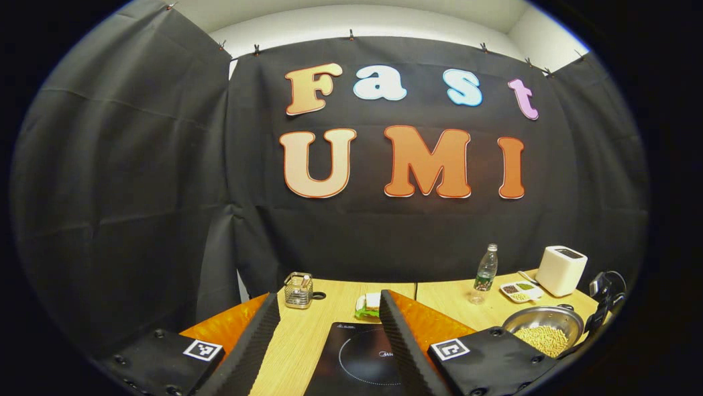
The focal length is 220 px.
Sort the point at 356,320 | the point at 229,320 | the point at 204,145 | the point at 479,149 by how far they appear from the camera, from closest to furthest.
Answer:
the point at 229,320, the point at 356,320, the point at 204,145, the point at 479,149

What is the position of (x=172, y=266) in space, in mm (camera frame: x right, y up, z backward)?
(-572, -254, -479)

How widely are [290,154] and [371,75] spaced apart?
55.2cm

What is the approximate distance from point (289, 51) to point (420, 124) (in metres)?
0.800

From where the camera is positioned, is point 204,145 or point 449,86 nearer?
point 204,145

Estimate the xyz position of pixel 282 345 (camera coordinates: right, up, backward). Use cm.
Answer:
(-14.6, -38.3, -36.2)

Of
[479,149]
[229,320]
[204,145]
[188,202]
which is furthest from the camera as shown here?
[479,149]

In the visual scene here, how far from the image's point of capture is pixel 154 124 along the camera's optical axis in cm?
41.8

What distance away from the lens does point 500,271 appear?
31.50 inches

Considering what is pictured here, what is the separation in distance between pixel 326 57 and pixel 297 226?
3.065 ft

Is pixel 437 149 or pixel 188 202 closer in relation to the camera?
pixel 188 202

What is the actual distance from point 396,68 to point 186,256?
1.230 meters

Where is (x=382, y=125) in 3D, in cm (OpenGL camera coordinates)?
(12.9, 33.2, -81.9)

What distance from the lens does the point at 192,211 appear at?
60.8 cm

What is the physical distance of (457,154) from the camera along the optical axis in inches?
31.26

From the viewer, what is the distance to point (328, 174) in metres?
0.844

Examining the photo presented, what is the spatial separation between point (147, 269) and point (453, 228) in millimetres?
1109

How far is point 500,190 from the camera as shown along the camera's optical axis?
795 mm

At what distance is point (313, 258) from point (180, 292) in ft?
1.874

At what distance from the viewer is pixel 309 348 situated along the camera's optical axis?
0.368 m

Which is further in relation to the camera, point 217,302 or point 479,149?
point 479,149

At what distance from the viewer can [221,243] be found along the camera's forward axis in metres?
0.725

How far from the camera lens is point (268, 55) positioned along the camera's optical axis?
0.853 metres
